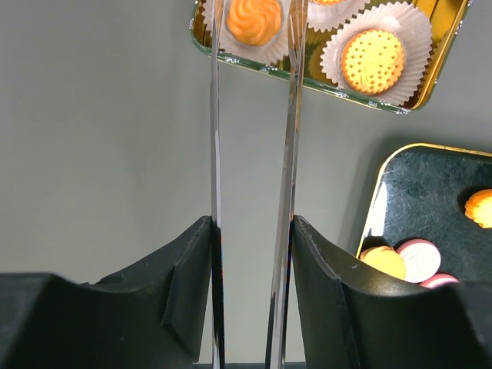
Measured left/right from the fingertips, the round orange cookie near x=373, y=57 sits 9.2 cm to the right.
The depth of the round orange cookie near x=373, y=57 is 22.8 cm.
